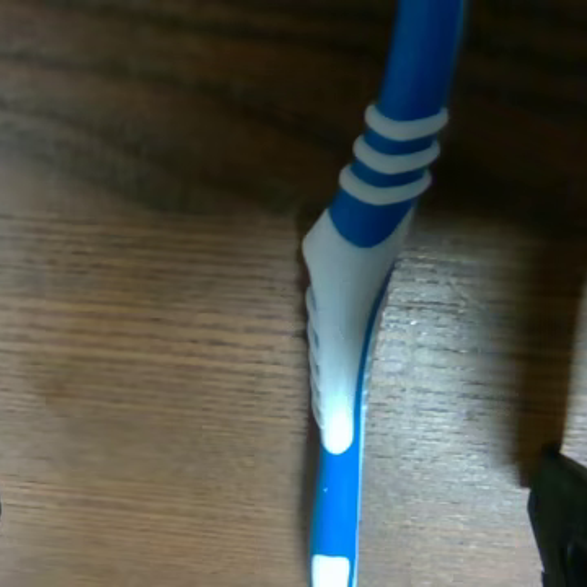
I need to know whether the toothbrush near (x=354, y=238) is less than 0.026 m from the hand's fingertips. No
